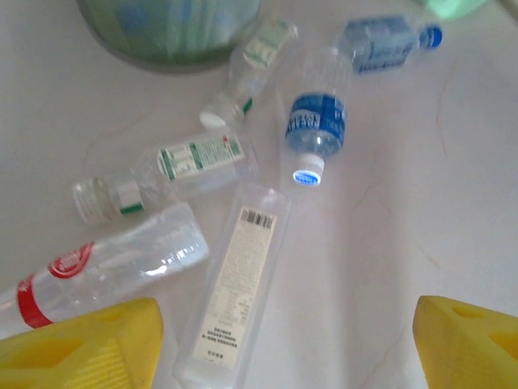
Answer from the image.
Is the red-labelled bottle at (x=105, y=266) positioned to the left or right of the gripper in this frame?

left

After a 70 millimetres push forward along its pointing axis, is the end effector still shy of the red-labelled bottle at (x=105, y=266)? Write 1 for yes and 0 for no.

1

